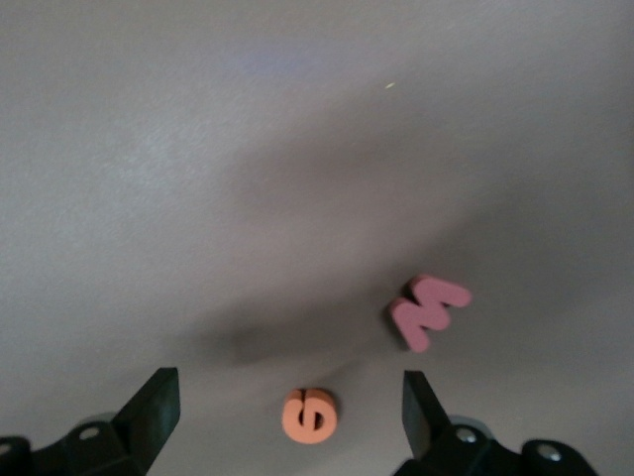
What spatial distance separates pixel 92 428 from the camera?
0.349ft

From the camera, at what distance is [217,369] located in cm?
18.0

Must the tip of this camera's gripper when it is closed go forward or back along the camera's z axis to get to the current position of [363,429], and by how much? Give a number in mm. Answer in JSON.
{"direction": "forward", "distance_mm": 26}

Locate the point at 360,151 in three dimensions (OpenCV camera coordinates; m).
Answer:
(0.017, -0.037, 0.161)

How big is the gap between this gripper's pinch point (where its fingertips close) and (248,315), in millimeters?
35

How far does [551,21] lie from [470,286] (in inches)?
4.48

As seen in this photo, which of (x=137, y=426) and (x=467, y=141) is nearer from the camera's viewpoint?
(x=137, y=426)

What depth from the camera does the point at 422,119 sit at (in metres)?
0.159

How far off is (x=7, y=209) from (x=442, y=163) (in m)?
0.187

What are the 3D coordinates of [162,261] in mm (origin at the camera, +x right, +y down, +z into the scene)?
(-69, 10, 169)

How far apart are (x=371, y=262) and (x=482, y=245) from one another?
0.165 ft

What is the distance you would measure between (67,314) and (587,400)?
253mm

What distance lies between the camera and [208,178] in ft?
0.531

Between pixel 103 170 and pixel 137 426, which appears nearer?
pixel 137 426

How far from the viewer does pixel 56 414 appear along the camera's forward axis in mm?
183

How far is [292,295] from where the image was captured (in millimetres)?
173

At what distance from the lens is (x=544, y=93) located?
0.519 feet

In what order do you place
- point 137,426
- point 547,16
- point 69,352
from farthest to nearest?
1. point 69,352
2. point 547,16
3. point 137,426

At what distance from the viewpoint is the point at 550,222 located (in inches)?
6.69

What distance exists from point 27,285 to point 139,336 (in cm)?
5.4

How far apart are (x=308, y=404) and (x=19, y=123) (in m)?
0.172

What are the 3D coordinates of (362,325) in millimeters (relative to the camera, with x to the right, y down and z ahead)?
(20, 40, 177)

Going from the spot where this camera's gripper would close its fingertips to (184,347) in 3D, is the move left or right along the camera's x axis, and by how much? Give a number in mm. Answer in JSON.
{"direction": "left", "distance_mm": 52}

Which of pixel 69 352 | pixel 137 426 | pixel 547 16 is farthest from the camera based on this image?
pixel 69 352

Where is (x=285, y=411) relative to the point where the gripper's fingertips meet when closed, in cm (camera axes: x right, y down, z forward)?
(-0.5, 2.0, 1.4)

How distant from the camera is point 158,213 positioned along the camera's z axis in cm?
16.4

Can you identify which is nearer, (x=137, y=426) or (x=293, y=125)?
(x=137, y=426)
